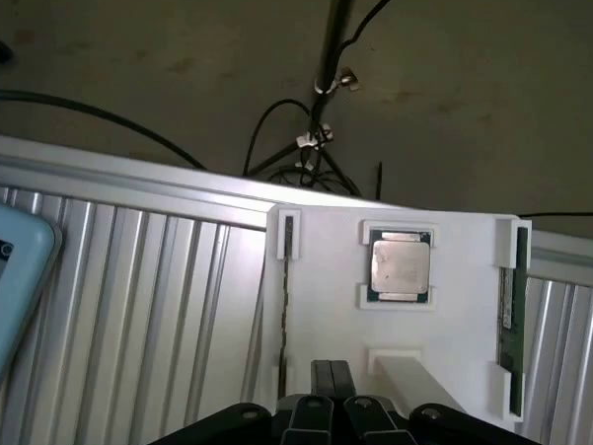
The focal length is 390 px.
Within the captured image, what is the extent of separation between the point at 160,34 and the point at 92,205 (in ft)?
3.540

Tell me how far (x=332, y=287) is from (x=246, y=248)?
0.237 ft

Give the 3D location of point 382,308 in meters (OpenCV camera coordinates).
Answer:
(0.064, 0.064, 0.285)

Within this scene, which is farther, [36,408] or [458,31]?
[458,31]

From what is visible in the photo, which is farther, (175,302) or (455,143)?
(455,143)

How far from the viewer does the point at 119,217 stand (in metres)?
0.298

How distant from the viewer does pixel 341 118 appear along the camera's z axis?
118.2 cm

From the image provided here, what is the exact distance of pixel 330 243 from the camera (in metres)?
0.292

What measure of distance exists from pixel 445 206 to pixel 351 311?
0.978 m

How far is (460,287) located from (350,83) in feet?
0.993

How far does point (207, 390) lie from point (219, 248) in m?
0.109

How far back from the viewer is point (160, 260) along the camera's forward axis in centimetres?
29.8

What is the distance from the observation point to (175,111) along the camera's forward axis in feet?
3.838

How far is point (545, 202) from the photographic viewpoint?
118.7 cm

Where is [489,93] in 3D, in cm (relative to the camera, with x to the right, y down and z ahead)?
(60.7, -40.6, 120.6)

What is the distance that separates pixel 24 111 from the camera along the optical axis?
1150 millimetres

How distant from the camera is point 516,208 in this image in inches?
46.52

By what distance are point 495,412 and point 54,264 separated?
350 millimetres

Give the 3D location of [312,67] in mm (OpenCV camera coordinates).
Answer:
(49, -474, 1191)

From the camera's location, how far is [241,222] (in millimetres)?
299

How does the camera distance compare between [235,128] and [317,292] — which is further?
[235,128]
